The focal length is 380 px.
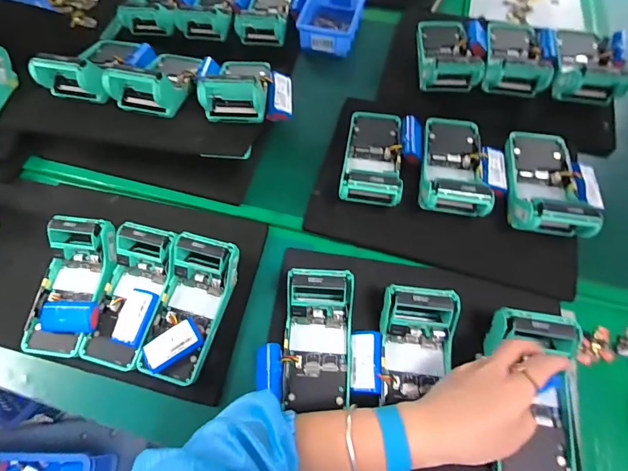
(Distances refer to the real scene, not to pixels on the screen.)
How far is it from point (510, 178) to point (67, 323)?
604mm

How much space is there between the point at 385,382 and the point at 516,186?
317mm

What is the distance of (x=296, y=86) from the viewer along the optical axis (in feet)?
2.152

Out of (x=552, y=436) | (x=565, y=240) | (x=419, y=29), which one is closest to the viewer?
(x=552, y=436)

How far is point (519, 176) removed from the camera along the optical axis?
0.550m

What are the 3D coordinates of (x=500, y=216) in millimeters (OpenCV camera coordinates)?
(241, -25, 516)

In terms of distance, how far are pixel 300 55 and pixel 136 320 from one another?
53.8 centimetres

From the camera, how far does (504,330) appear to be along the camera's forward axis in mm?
417

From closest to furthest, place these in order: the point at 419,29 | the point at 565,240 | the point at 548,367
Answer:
the point at 548,367, the point at 565,240, the point at 419,29

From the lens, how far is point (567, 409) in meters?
0.421

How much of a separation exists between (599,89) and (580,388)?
454 millimetres

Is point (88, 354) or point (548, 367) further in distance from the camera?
point (88, 354)

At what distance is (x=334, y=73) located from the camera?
686 mm

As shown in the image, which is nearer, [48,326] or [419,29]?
[48,326]

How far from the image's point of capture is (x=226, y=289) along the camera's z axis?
46.8cm

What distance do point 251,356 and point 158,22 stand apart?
1.941ft

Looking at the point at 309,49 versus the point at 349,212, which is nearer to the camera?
the point at 349,212

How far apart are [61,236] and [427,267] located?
491 mm

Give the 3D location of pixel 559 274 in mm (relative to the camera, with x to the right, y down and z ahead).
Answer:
(296, 48, 490)

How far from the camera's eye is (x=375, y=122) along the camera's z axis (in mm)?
585

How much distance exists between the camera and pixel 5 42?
2.082 feet

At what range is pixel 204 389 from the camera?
434mm

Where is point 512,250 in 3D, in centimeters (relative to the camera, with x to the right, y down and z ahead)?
(24.9, 1.9, 50.6)
